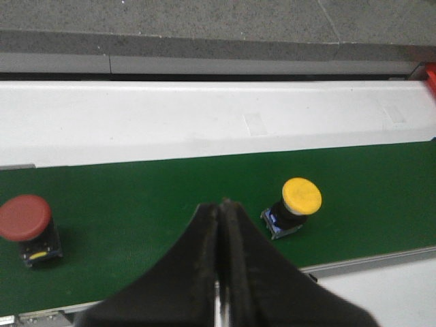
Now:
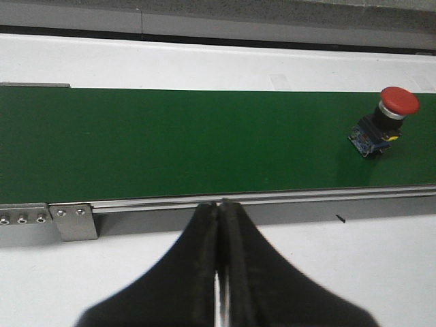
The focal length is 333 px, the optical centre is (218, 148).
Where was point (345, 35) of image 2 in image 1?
[320, 66]
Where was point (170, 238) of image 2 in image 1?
hidden
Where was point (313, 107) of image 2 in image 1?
[287, 169]
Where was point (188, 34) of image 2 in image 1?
[160, 72]
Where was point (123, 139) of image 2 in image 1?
[94, 228]
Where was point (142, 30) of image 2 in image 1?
[110, 71]
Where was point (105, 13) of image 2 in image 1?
[70, 58]
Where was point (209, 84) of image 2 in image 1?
[183, 131]
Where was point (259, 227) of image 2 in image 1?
hidden
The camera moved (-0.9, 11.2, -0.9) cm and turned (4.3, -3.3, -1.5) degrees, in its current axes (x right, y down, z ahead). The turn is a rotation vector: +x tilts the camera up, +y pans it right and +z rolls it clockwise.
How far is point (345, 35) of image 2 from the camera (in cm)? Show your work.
Same point in image 1: (320, 66)
Lens distortion: small
Without the rotation = (320, 66) rotated by (-4.3, 3.3, 1.5) degrees = (341, 94)
Disparity in y = 94 - 35 = 59 px
Pixels from centre = 94 - 148 = -54 px
Depth = (focal length * move down - pixels from centre * move ahead) / disparity = (333 * 11.2 - (-54) * (-0.9)) / 59 = (3729.6 - 48.6) / 59 = 3681 / 59 = 62.4 cm
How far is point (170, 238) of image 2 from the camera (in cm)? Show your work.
Same point in image 1: hidden, so can't triangulate
Depth by eye ~ 35.6 cm
